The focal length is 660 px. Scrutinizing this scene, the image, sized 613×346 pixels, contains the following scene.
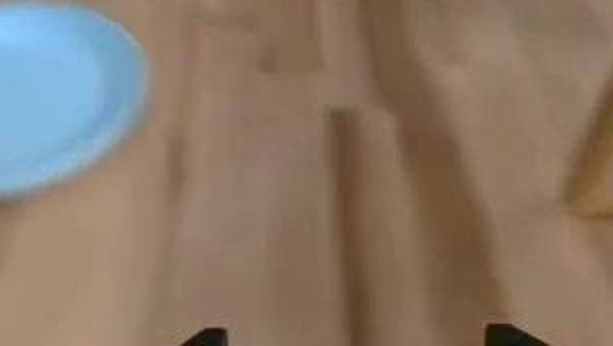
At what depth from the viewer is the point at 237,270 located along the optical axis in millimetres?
355

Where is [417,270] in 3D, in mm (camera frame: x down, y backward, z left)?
(54, -357, -61)

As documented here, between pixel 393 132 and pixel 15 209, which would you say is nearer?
pixel 15 209

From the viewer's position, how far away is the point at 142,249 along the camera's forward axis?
0.364 metres

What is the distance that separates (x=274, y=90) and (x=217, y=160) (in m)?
0.078

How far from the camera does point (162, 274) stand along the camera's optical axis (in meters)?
0.352

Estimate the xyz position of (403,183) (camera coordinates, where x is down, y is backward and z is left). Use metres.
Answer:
(0.007, -0.403, -0.059)

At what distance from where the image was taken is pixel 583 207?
15.07 inches

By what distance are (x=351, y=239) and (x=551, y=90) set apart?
0.654 feet

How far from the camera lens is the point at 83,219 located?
379 millimetres

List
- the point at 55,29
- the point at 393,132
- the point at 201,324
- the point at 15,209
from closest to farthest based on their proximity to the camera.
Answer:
1. the point at 201,324
2. the point at 15,209
3. the point at 393,132
4. the point at 55,29

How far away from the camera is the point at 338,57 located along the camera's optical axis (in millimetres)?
493

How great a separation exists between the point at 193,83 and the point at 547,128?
0.243 m

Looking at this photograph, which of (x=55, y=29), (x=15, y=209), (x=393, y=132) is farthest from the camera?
(x=55, y=29)

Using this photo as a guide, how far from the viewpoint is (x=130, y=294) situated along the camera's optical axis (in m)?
0.342

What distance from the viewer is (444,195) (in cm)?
39.7

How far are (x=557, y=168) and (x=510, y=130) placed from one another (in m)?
0.042

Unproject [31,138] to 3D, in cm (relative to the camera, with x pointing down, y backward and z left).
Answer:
(-2.1, -42.5, 17.7)

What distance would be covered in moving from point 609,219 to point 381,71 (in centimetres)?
18.6

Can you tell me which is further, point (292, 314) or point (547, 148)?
point (547, 148)

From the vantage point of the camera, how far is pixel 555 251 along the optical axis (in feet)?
1.204

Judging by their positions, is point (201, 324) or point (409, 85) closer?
point (201, 324)

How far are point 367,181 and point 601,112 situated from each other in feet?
0.442
